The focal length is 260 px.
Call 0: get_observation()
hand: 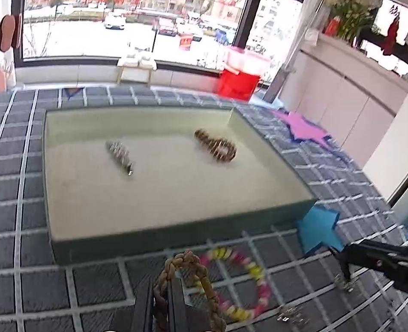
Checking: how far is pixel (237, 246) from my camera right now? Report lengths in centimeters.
25cm
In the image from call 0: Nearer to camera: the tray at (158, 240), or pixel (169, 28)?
the tray at (158, 240)
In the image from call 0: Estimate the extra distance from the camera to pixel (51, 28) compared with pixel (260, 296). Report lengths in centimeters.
134cm
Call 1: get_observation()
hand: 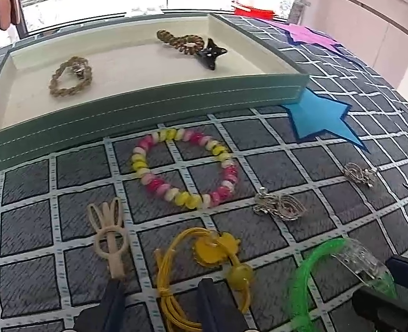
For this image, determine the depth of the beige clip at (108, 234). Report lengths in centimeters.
13cm
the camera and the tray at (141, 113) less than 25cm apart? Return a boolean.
true
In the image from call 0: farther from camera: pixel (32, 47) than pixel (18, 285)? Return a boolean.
true
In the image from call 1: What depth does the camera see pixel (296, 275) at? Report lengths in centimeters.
13cm
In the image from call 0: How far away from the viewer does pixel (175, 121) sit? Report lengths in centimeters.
38cm
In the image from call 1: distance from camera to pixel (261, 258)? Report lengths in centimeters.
14cm
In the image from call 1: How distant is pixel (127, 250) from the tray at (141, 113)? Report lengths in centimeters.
10cm
